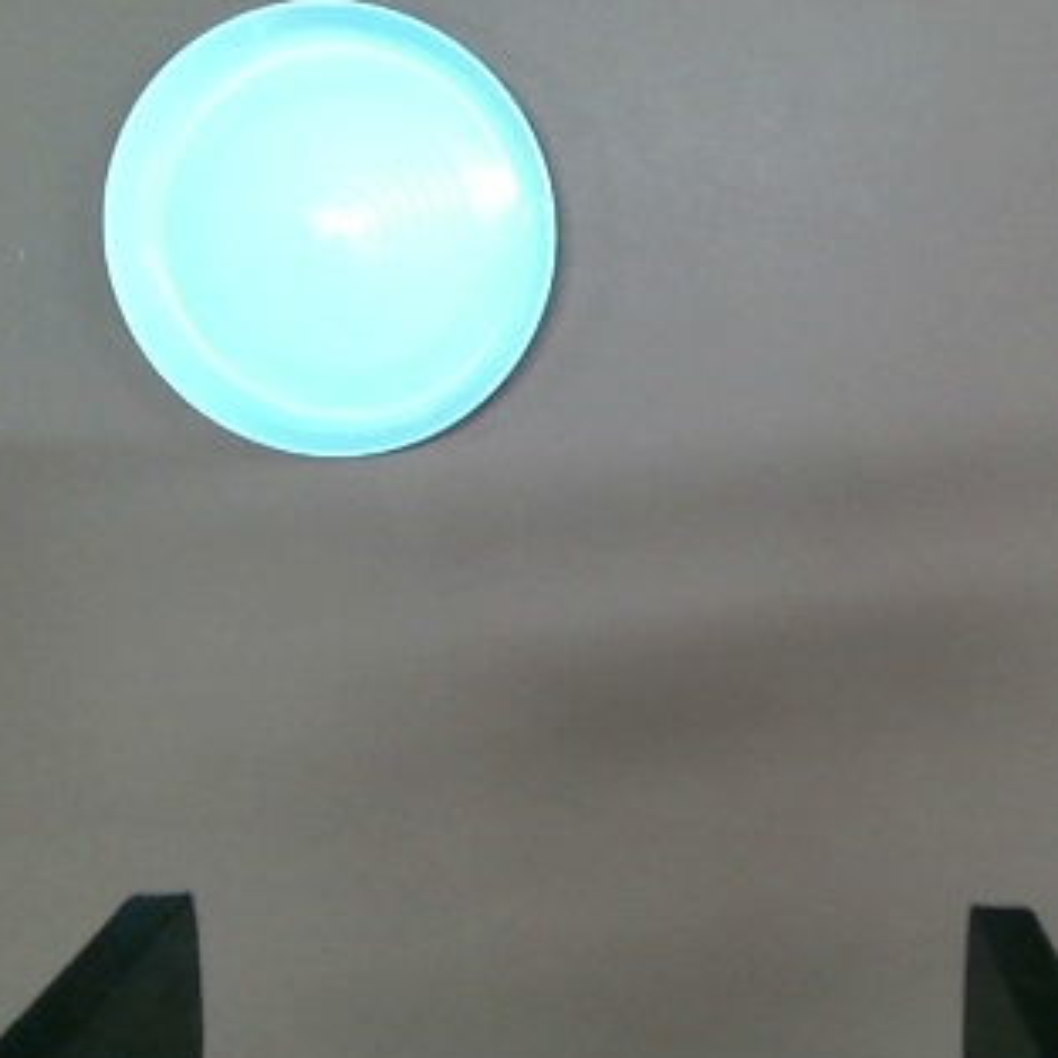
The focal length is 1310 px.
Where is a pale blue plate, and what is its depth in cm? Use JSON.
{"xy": [329, 234], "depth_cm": 54.7}
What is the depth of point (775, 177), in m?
0.553
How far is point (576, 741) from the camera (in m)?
0.582
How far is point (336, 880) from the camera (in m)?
0.589
